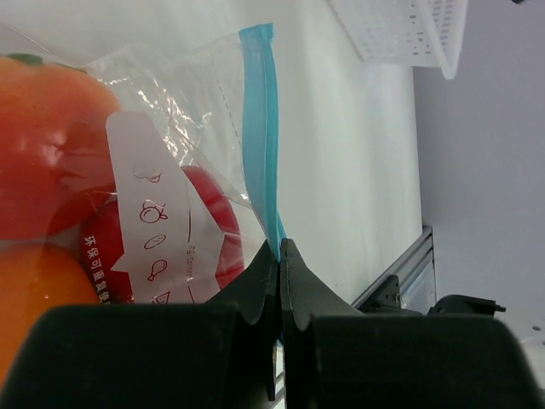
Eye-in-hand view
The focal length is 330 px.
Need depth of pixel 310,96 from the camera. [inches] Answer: About 13.4 inches.
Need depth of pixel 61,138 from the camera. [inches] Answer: About 5.1 inches.
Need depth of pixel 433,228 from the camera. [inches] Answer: About 26.1 inches.
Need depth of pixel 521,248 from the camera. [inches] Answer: About 22.6 inches.
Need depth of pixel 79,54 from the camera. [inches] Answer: About 7.0 inches.
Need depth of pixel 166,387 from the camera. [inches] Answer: About 1.2 inches.
